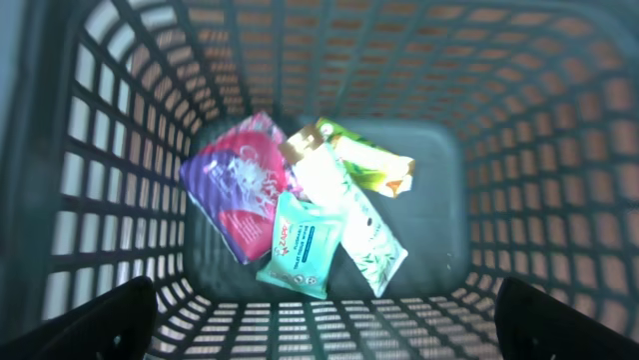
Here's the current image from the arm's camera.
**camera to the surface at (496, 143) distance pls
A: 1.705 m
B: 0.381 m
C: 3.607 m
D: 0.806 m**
B

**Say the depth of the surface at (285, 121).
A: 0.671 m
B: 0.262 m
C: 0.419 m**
C

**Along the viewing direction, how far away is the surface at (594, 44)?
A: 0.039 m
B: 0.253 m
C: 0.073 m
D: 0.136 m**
B

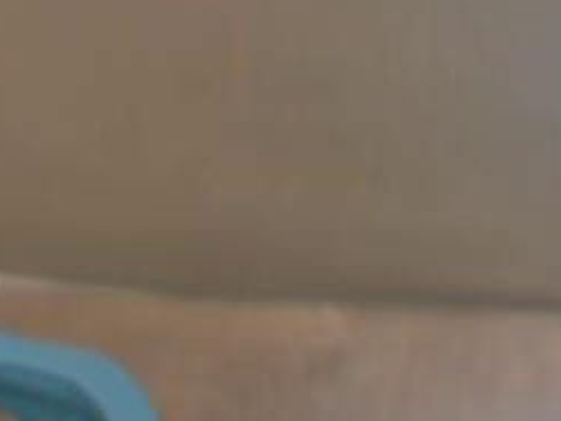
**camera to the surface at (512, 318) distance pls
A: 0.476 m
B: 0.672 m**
B

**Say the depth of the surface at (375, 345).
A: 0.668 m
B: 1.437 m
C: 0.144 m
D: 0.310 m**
A

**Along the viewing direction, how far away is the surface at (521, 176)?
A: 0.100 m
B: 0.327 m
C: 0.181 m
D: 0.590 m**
D

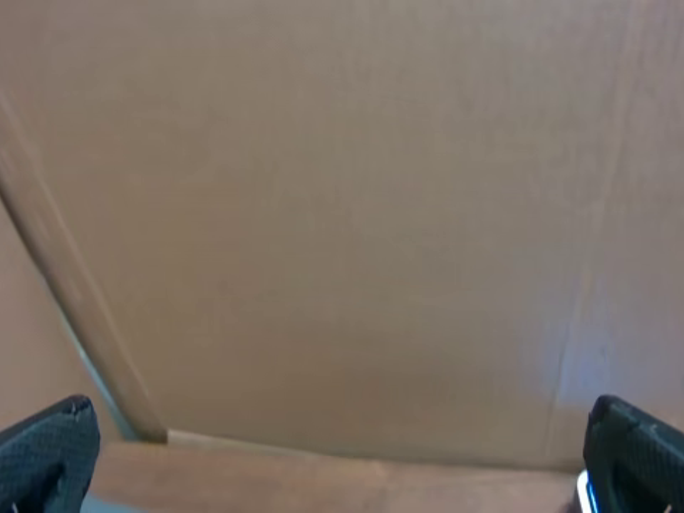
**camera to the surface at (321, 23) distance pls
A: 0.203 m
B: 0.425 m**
B

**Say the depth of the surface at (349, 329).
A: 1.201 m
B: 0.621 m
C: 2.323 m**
B

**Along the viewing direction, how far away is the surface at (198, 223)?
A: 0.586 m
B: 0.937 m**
A

